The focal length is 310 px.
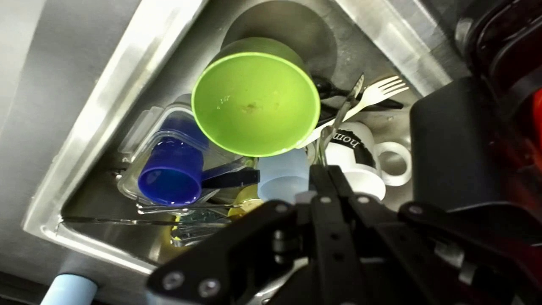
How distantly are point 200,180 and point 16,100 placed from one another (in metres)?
0.206

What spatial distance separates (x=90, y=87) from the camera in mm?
287

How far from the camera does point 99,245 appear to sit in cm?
47.7

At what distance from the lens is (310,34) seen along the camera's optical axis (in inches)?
14.57

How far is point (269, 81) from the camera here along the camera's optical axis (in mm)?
373

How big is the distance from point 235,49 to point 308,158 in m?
0.238

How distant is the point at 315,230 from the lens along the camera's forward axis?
10.0 cm

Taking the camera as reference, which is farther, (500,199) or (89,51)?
(89,51)

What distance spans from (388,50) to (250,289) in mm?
219

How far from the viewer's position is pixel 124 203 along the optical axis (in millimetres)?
504

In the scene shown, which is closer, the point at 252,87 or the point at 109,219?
the point at 252,87

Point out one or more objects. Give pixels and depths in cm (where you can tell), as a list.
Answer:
- green bowl (256,106): 39.8 cm
- white plastic fork (374,95): 41.7 cm
- white mug (355,145): 41.5 cm
- blue cup (171,169)

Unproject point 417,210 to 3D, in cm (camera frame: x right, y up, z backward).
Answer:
(5.5, -2.2, -11.8)

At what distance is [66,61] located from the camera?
0.269m

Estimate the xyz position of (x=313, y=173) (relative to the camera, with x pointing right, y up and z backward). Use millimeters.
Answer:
(22, -10, -160)

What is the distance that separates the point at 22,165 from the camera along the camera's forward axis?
0.361 metres

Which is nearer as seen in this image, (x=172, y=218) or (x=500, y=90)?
(x=500, y=90)

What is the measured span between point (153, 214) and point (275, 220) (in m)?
0.453
